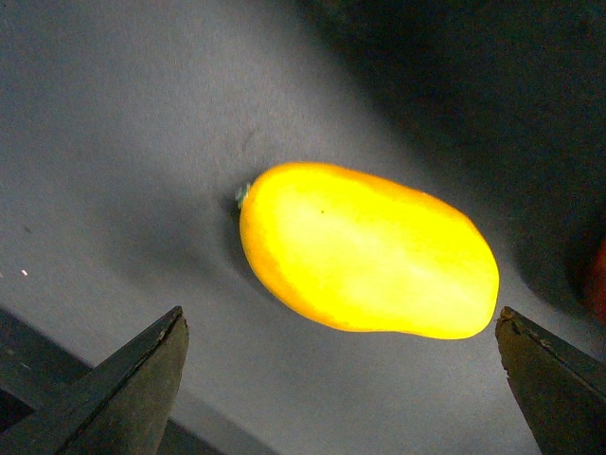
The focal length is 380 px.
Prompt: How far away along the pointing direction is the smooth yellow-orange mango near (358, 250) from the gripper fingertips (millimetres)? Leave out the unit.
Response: 28

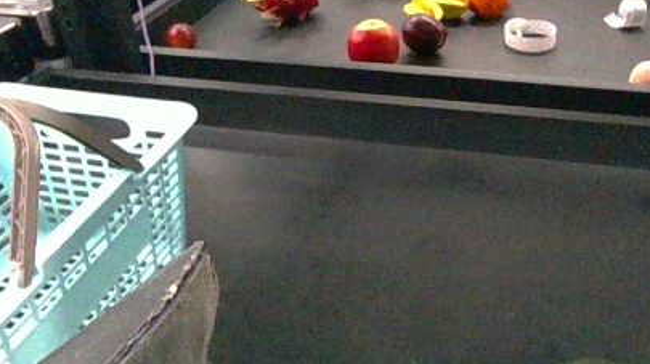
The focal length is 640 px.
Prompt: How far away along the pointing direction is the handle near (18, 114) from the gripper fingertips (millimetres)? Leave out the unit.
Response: 293

